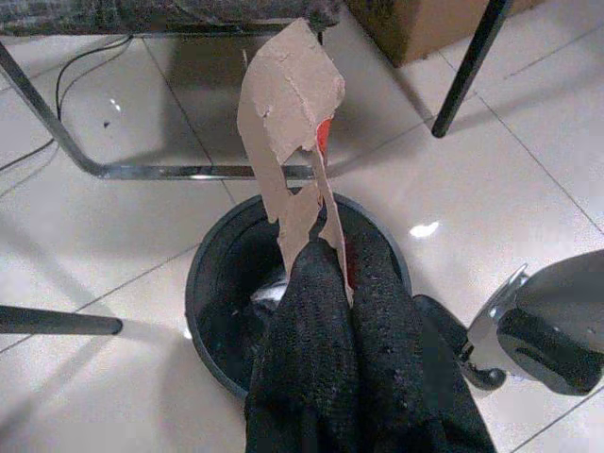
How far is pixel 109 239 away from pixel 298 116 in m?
0.655

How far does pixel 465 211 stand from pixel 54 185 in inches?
29.88

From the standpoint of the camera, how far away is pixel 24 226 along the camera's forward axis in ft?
2.237

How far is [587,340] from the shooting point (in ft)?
0.995

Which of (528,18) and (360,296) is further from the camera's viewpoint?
(528,18)

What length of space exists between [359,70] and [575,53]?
0.465 metres

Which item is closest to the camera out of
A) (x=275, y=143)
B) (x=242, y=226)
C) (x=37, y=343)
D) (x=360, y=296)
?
(x=360, y=296)

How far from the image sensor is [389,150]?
740mm

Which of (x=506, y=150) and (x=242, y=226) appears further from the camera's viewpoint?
(x=506, y=150)

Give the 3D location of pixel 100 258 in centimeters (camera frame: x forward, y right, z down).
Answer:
(66.5, -36.1, 5.9)

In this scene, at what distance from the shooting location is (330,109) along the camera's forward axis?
0.392ft

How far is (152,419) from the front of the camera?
0.584 meters

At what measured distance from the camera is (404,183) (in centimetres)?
72.0

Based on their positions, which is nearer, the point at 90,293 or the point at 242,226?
the point at 242,226

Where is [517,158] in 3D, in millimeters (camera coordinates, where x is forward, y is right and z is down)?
(738, 404, -128)

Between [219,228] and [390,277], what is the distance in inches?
14.02

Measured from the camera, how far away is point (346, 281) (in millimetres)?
74

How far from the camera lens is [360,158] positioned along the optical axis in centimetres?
73.4

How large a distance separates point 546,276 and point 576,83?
2.178 ft

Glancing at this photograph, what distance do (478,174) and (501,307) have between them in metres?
0.400

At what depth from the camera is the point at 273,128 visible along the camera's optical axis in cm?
13.1

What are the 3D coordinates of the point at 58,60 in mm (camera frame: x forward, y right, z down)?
(790, -517, -339)

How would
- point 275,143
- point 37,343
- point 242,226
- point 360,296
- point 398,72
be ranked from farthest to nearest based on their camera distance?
point 398,72 > point 37,343 > point 242,226 > point 275,143 > point 360,296
